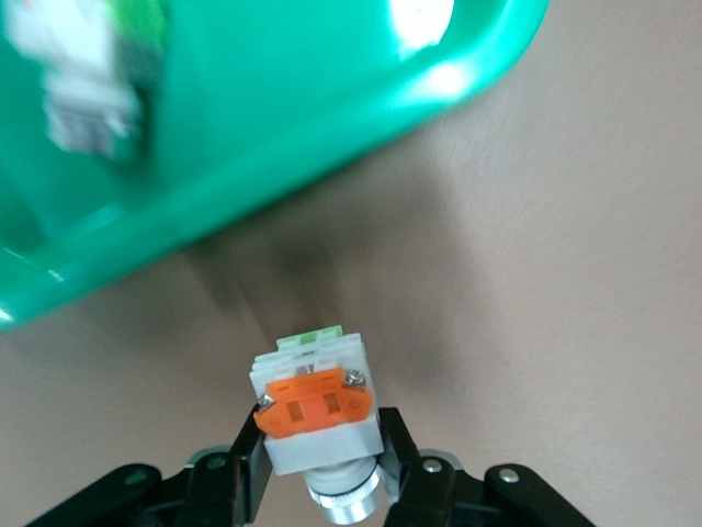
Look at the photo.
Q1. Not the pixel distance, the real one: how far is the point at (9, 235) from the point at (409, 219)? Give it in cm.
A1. 17.1 centimeters.

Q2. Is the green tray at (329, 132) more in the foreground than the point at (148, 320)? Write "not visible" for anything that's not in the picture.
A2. Yes.

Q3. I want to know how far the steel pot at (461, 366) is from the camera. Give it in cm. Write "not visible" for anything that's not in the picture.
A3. not visible

